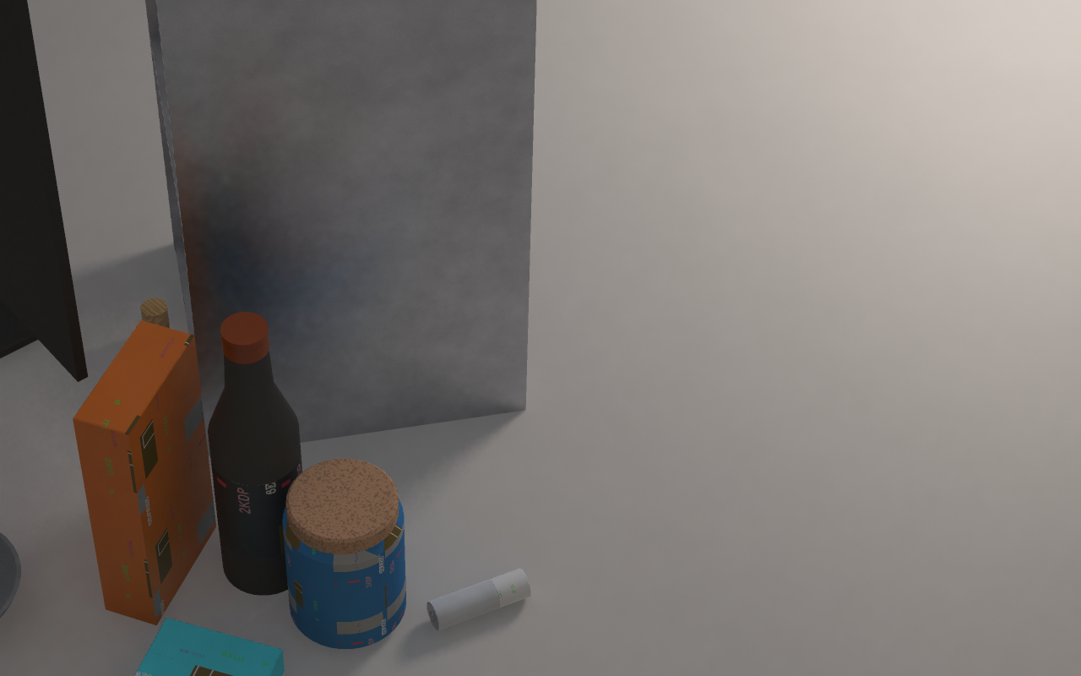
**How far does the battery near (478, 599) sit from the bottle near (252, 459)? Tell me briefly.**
0.2 m or so.

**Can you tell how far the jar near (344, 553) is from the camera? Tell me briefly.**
Looks like 1.5 m.

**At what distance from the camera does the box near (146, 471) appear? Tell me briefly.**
That's 1.5 m.

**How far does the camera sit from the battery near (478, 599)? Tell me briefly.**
Somewhere near 1.6 m.

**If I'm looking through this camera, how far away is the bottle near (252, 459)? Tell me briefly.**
Approximately 1.5 m.

